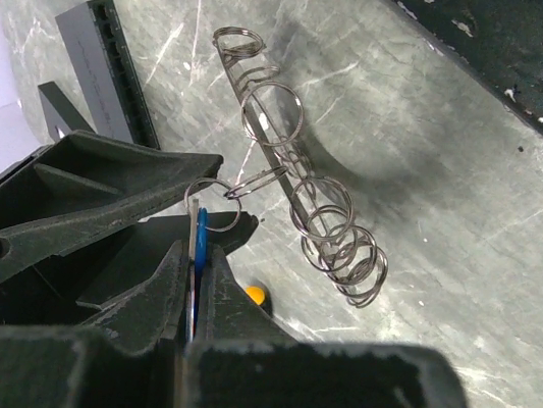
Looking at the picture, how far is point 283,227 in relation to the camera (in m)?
0.34

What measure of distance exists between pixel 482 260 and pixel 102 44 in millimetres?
344

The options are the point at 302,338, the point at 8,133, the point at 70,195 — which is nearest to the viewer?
the point at 70,195

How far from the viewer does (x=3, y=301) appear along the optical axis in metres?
0.16

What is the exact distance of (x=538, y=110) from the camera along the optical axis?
0.567ft

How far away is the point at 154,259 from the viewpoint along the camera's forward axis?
17.1 cm

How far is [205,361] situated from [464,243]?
21.5 cm

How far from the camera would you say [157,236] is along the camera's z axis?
18.4cm

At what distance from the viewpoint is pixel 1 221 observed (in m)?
0.16

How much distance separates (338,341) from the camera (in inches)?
13.70

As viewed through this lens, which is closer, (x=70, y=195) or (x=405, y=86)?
(x=70, y=195)

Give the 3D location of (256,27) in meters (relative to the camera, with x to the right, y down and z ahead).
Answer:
(-0.010, -0.106, 0.262)

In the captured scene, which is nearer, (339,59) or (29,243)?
(29,243)

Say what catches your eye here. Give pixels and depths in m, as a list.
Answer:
- blue-tagged key [199, 238]: 0.127 m

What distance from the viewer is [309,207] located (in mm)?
301

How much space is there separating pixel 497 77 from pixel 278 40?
122 millimetres

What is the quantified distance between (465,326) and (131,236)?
0.18m

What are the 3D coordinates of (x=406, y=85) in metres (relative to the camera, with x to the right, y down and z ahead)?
(0.061, -0.055, 0.208)
